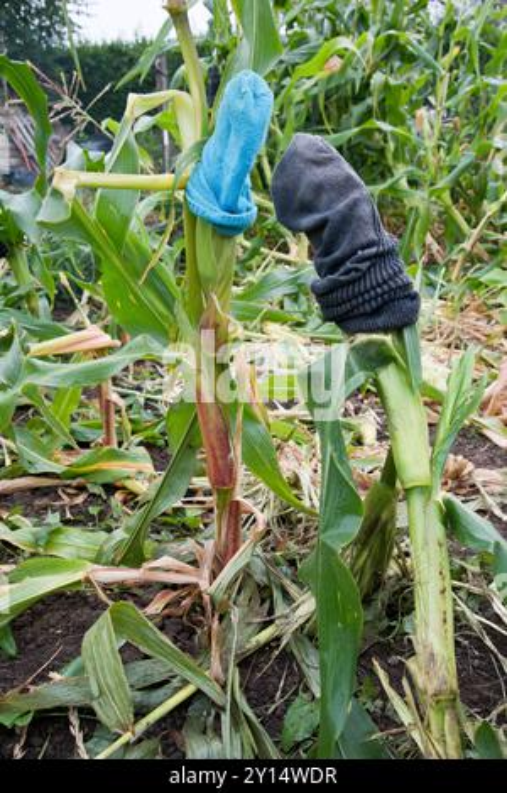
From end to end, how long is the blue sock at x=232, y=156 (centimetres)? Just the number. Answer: 16.7
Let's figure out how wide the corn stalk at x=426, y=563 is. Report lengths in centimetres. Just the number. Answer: 3.5
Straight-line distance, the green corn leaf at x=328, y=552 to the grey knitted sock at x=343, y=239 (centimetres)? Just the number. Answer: 33.0
